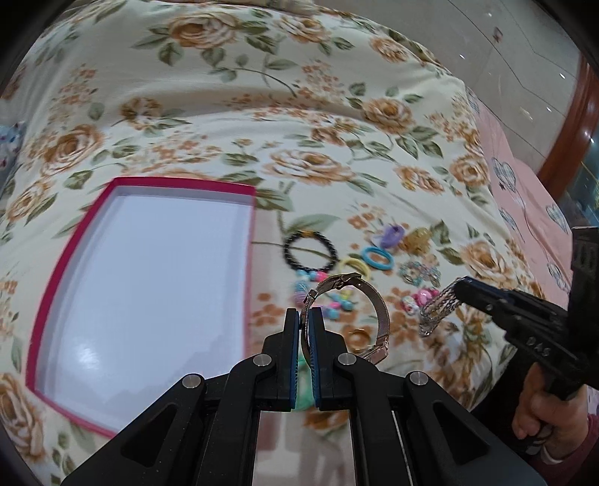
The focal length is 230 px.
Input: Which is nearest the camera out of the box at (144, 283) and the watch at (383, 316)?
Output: the watch
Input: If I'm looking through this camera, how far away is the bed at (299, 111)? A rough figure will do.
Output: 51 cm
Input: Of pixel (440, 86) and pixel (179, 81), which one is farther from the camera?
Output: pixel (440, 86)
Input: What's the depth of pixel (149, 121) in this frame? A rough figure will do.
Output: 36 cm
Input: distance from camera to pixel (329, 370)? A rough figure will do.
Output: 8 cm
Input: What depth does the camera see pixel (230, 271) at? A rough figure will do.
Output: 23 cm
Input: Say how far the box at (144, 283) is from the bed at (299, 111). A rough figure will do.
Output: 53 cm
